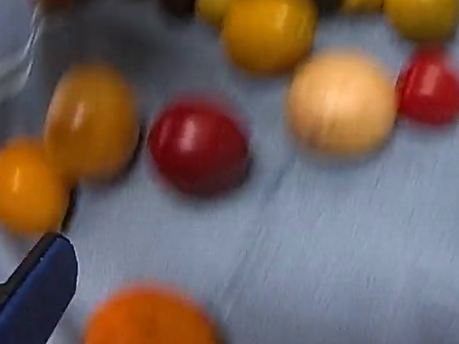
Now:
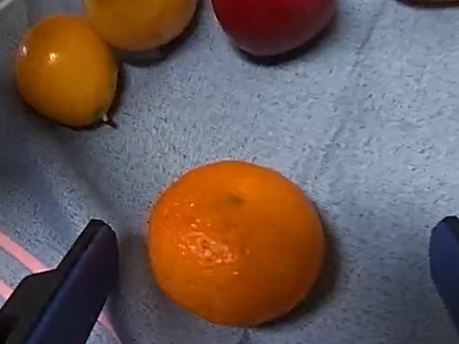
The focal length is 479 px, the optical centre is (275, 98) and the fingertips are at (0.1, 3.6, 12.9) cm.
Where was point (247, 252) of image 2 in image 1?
out of view
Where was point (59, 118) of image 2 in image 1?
[20, 228]
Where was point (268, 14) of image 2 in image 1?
[189, 171]
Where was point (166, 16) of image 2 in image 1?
[110, 157]
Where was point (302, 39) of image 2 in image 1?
[220, 184]
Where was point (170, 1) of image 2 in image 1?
[114, 144]
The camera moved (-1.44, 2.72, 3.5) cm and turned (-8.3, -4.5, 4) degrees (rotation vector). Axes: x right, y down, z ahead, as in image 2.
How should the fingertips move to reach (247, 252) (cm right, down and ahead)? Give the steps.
Same point in image 1: out of view, so can't triangulate
Estimated depth ≈ 10.5 cm
Right of the camera = (x - centre x) × depth / focal length = (247 - 275) × 10.5 / 479 = -0.6 cm
Down from the camera = (y - centre y) × depth / focal length = (252 - 98) × 10.5 / 479 = 3.4 cm
From the fingertips = (right, down, depth) - fingertips = (-0.6, 3.4, 10.5) - (0.1, 3.6, 12.9) = (-0.7, -0.2, -2.4) cm
Between the fingers? yes
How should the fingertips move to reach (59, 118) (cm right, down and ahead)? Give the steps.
Same point in image 1: (20, 228)
Lens distortion: too large to triangulate
Estimated depth ≈ 14.8 cm
Right of the camera ≈ -7.2 cm
Down from the camera ≈ 0.6 cm
From the fingertips = (right, down, depth) - fingertips = (-7.2, 0.6, 14.8) - (0.1, 3.6, 12.9) = (-7.3, -3.0, 1.9) cm
Between the fingers? no
